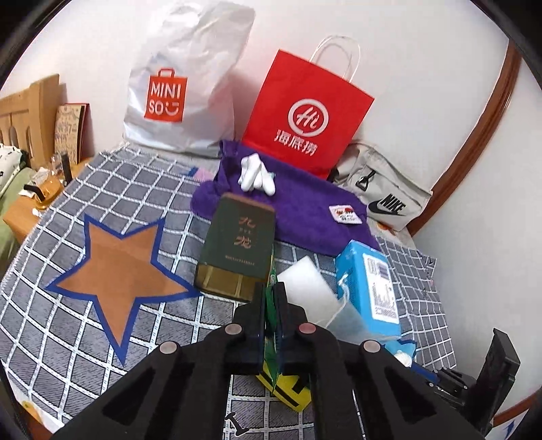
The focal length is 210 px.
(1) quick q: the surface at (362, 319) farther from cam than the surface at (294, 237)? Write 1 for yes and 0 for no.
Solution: 0
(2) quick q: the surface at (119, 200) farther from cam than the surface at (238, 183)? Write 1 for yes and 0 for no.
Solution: 0
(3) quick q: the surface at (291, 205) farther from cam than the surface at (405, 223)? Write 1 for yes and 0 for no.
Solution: 0
